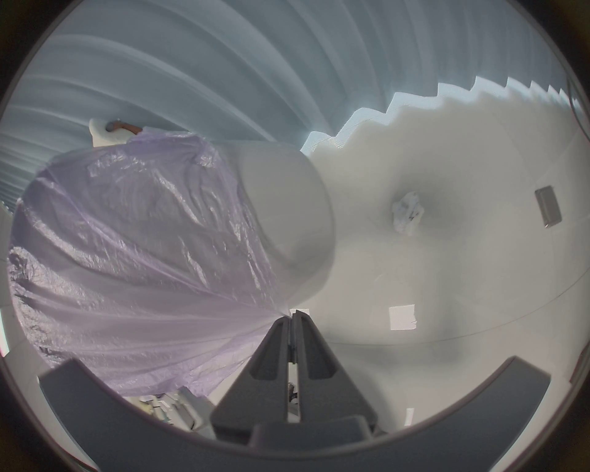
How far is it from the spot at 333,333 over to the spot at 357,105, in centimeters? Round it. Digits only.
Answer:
85
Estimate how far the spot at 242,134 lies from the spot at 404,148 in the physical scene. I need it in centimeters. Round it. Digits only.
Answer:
63
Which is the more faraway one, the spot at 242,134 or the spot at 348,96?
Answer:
spot at 242,134
